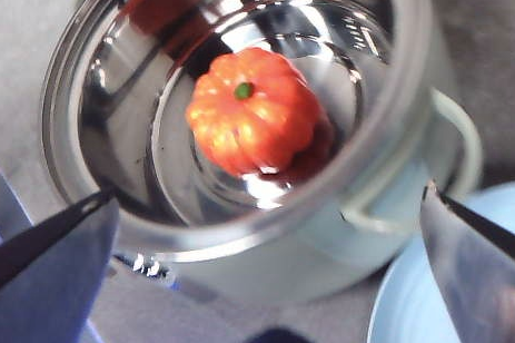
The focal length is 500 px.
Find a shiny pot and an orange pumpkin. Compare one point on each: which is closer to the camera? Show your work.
Shiny pot: at (161, 8), depth ≈ 36.4 cm
Orange pumpkin: at (250, 110), depth ≈ 28.9 cm
Depths: 28.9 < 36.4
Closer: orange pumpkin
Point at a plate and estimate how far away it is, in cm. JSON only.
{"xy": [418, 319], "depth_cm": 29.7}
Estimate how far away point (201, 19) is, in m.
0.380
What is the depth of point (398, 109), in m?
0.217
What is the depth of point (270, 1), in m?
0.367
